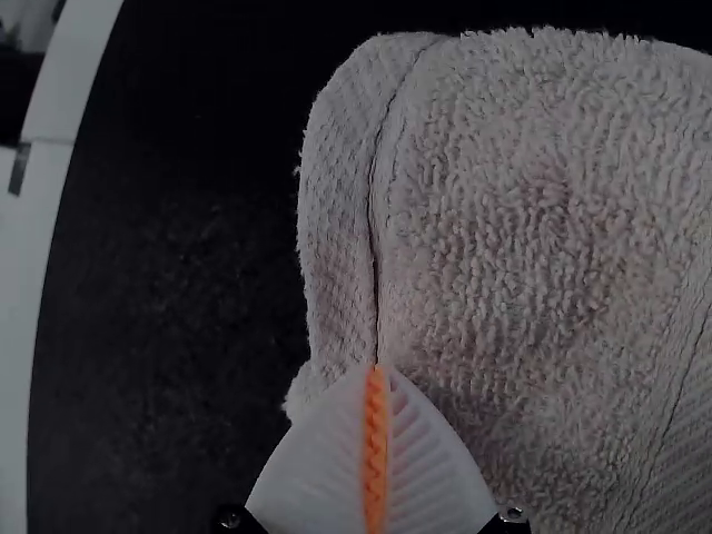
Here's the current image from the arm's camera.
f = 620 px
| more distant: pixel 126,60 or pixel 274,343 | pixel 126,60 |
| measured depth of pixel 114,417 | 25.5 centimetres |
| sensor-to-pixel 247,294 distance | 20.3 centimetres |
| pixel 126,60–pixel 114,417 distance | 18.5 centimetres |
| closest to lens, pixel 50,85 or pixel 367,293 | pixel 367,293 |
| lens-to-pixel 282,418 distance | 18.7 centimetres |
